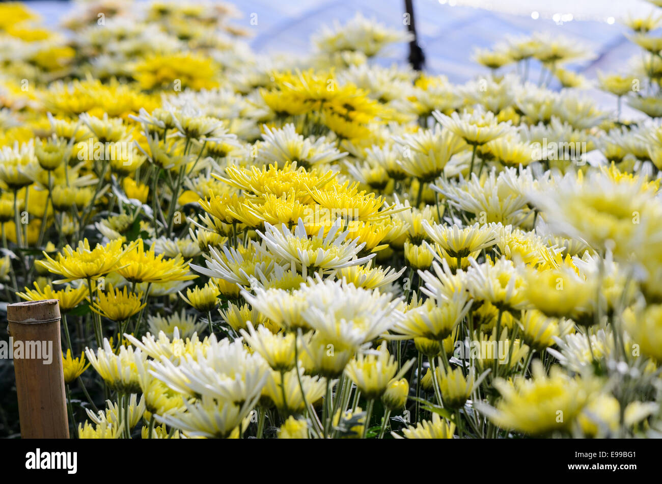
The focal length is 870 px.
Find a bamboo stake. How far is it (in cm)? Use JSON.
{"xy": [38, 368], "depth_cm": 82.0}
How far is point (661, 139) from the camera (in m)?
1.153
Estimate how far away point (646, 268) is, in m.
0.623
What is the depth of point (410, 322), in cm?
77.4
